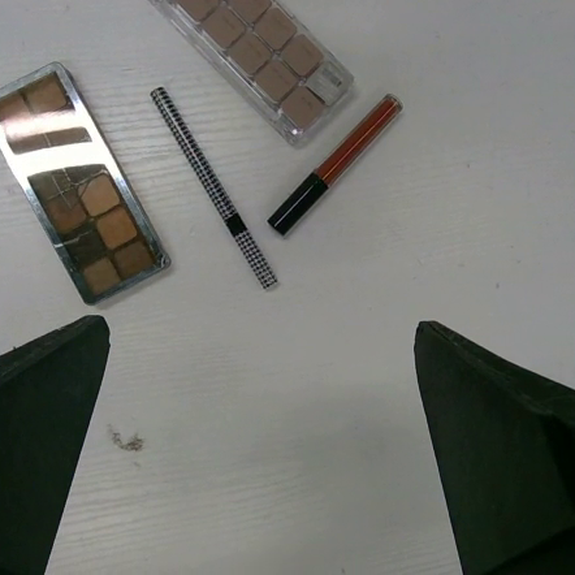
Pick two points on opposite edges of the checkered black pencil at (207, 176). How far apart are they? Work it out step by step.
Physical span: about 12.9 cm
Edges: (156, 88), (271, 286)
Span in pixels = sqrt((271 - 156)^2 + (286 - 88)^2) = 229 px
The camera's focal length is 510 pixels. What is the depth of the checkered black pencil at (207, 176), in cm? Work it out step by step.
Depth = focal length * physical span / span in pixels = 510 * 12.9 / 229 = 28.7 cm
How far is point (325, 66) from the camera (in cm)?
28.8
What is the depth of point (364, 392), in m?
0.299
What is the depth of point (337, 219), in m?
0.299
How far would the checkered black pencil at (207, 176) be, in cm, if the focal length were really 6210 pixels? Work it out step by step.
Depth = focal length * physical span / span in pixels = 6210 * 12.9 / 229 = 349.8 cm
